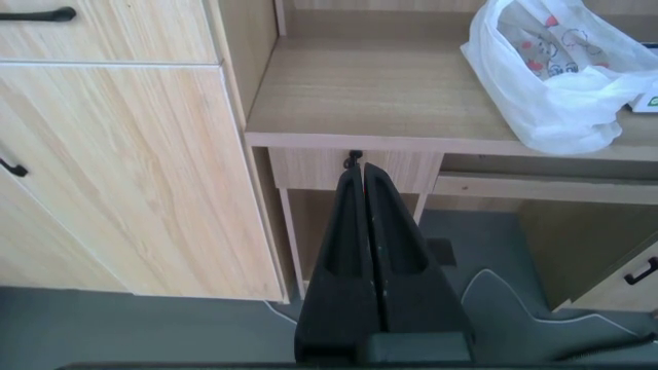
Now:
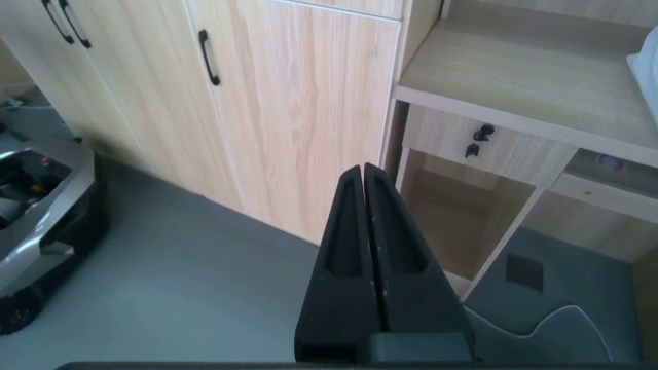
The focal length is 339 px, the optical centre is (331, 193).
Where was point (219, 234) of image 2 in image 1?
[109, 329]
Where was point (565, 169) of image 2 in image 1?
[439, 172]
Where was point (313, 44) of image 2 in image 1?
[127, 108]
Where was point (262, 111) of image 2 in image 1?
[101, 190]
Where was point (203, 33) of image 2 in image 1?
out of view
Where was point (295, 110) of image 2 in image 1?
[140, 181]
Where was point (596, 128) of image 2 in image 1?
[453, 131]
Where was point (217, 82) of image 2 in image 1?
[23, 172]
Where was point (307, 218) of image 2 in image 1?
[206, 282]
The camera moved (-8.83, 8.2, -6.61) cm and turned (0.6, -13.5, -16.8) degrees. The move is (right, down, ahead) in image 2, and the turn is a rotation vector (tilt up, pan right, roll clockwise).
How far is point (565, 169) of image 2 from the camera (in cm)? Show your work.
In image 1: (439, 172)
Lens distortion: small
Corrected for the turn = (439, 172) rotated by (-0.6, 13.5, 16.8) degrees = (536, 222)
Parallax in y = 222 - 169 = 53 px
Pixels from centre = 222 - 193 = 29 px
Depth = (focal length × move down - pixels from centre × move ahead) / parallax = (339 × 8.2 - 29 × (-6.61)) / 53 = (2779.8 - (-191.69)) / 53 = 2971.49 / 53 = 56.1 cm
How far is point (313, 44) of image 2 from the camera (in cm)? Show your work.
In image 1: (127, 108)
Lens distortion: small
Corrected for the turn = (127, 108) rotated by (-0.6, 13.5, 16.8) degrees = (252, 80)
Parallax in x = 252 - 313 = -61 px
Pixels from centre = 252 - 331 = -79 px
Depth = (focal length × move right - pixels from centre × move ahead) / parallax = (339 × (-8.83) - (-79) × (-6.61)) / (-61) = (-2993.37 - 522.19) / (-61) = -3515.56 / (-61) = 57.6 cm
